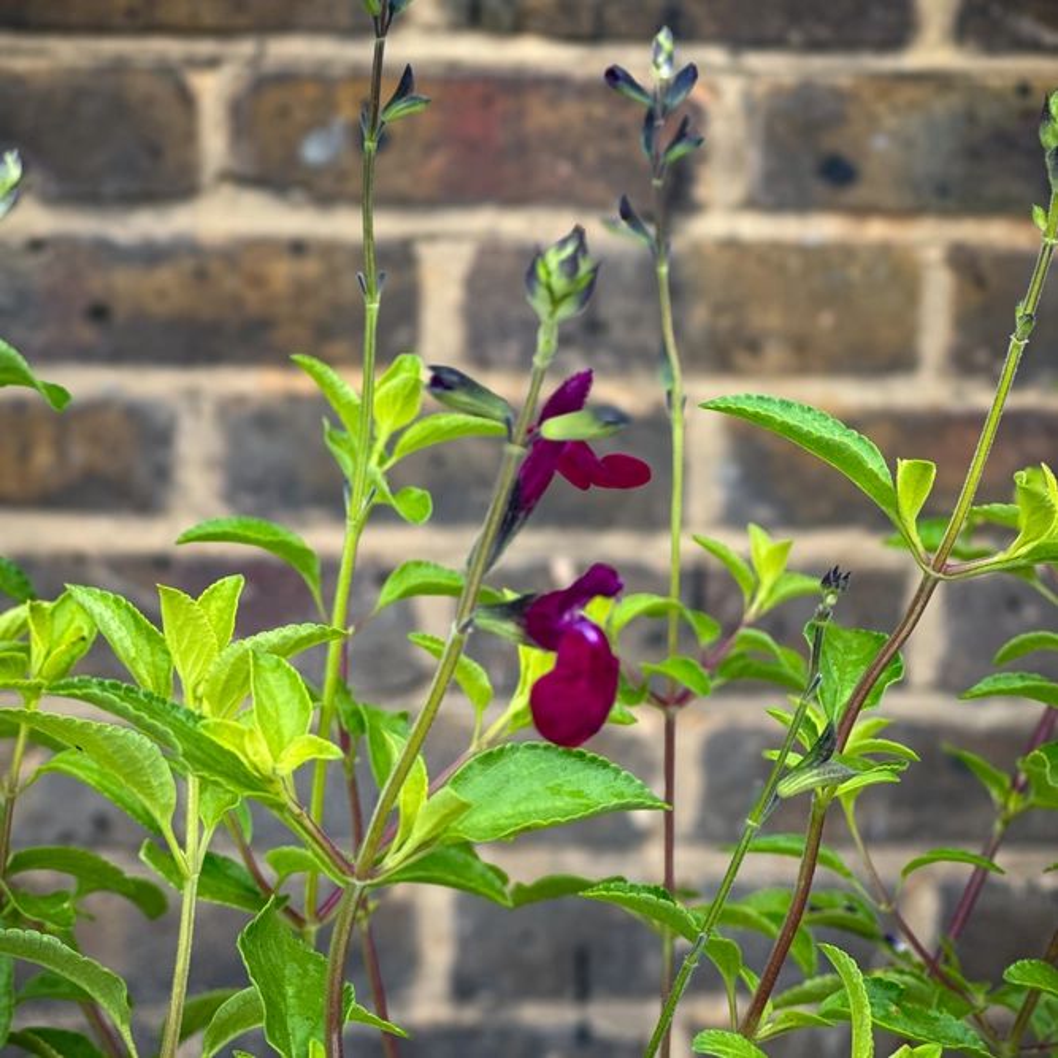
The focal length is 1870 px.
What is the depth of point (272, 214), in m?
0.759
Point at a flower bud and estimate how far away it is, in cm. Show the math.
Location: (562, 279)
Opposite edges: (544, 322), (581, 227)
Apparent size = √((581 − 544)² + (322 − 227)²) = 102 px
Physical size ≈ 1.8 cm
Depth = focal length × physical size / apparent size = 1870 × 1.8 / 102 = 33.0 cm
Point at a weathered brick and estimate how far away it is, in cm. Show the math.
Location: (446, 143)
Opposite edges: (237, 134), (690, 165)
Apparent size = √((690 − 237)² + (165 − 134)²) = 454 px
Physical size ≈ 18.5 cm
Depth = focal length × physical size / apparent size = 1870 × 18.5 / 454 = 76.2 cm
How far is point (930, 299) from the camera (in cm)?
77.8
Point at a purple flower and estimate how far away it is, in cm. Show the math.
Location: (575, 662)
Opposite edges: (568, 746), (592, 567)
Apparent size = √((592 − 568)² + (746 − 567)²) = 181 px
Physical size ≈ 3.3 cm
Depth = focal length × physical size / apparent size = 1870 × 3.3 / 181 = 34.1 cm
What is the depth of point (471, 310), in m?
0.768
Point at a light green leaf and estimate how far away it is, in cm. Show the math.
Location: (540, 790)
Opposite edges: (456, 792), (641, 782)
Apparent size = √((641 − 456)² + (792 − 782)²) = 185 px
Physical size ≈ 3.6 cm
Depth = focal length × physical size / apparent size = 1870 × 3.6 / 185 = 36.4 cm
